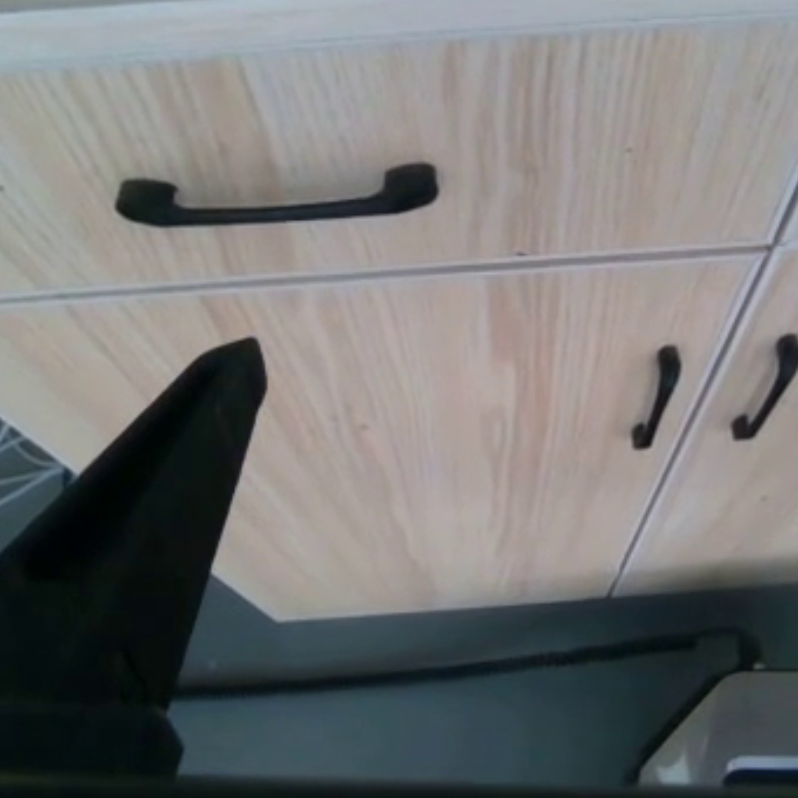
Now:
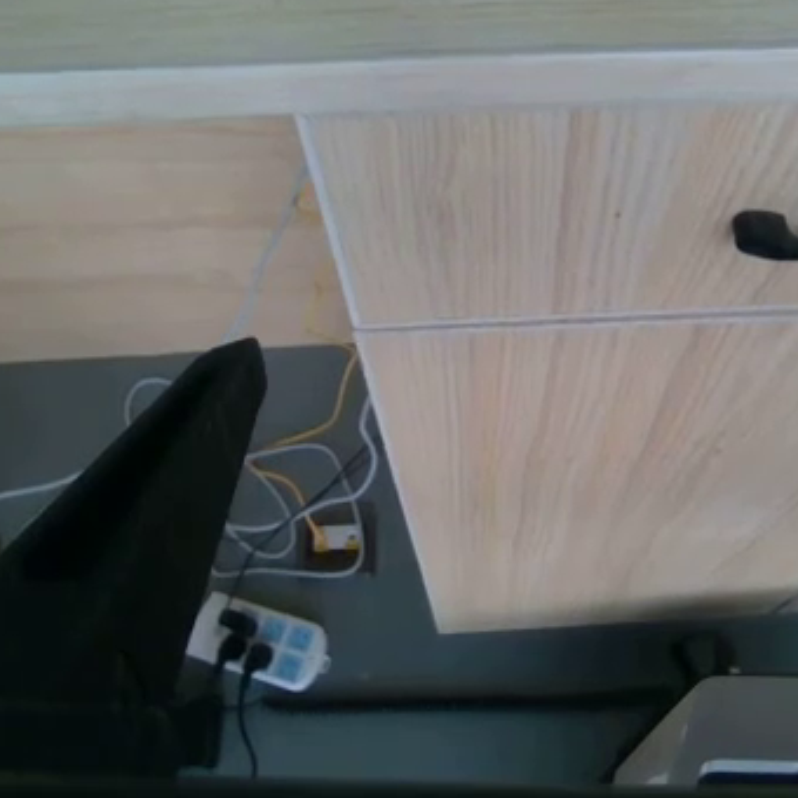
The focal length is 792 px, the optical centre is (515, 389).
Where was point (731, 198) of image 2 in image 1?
[96, 167]
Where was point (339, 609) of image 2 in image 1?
hidden
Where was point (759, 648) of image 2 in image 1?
[603, 634]
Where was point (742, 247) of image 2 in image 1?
[131, 216]
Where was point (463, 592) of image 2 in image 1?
[262, 581]
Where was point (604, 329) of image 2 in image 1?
[109, 303]
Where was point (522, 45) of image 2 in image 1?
out of view
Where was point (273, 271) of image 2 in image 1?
hidden
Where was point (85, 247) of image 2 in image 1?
out of view
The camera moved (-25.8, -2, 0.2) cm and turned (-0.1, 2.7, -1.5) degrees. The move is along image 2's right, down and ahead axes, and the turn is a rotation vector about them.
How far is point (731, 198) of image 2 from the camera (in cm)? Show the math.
In image 1: (96, 167)
Lens distortion: small
Without the rotation = (96, 167) rotated by (0.1, -2.7, 1.5) degrees = (53, 148)
Shift in x = 53 - 731 = -678 px
Pixels from centre = 53 - 515 = -462 px
Depth = (focal length · move right - pixels from centre · move ahead) / shift = (792 · (-25.8) - (-462) · 0.2) / (-678) = (-20433.6 - (-92.4)) / (-678) = -20341.2 / (-678) = 30.0 cm
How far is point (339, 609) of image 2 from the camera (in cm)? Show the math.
In image 1: hidden, so can't triangulate
Estimated depth ≈ 100.8 cm
